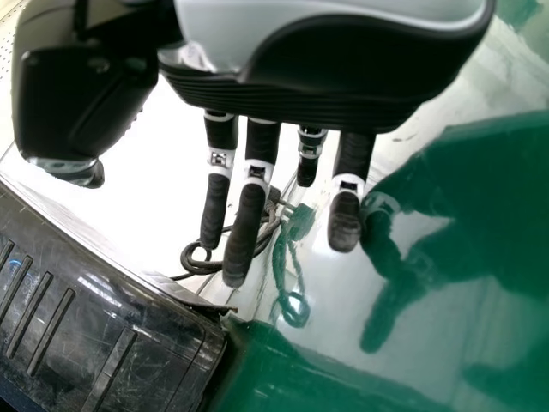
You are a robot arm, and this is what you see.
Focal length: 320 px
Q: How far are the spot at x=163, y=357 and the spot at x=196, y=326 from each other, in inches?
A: 0.4 inches
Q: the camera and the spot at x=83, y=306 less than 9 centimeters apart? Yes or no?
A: yes
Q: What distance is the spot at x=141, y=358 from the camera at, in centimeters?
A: 6.8 centimeters
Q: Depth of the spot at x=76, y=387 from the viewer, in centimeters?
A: 5.9 centimeters
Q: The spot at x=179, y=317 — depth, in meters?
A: 0.075 meters
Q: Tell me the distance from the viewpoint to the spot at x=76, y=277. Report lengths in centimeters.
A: 6.9 centimeters
